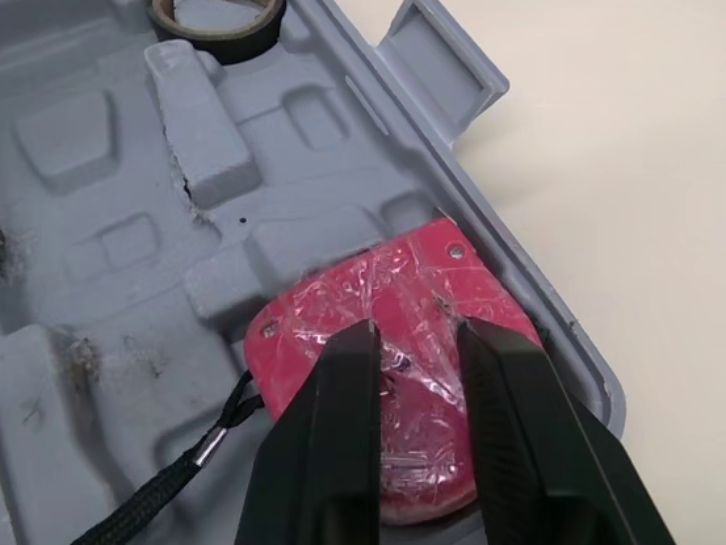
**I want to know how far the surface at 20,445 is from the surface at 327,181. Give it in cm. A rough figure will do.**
approx. 9cm

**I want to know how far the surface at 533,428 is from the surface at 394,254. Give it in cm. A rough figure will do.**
approx. 6cm

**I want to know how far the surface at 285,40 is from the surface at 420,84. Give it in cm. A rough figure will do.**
approx. 5cm

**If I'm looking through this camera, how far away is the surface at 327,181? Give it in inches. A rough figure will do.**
approx. 6in

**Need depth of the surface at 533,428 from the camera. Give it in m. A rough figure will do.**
approx. 0.06m

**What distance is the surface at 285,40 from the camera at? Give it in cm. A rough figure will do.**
approx. 17cm

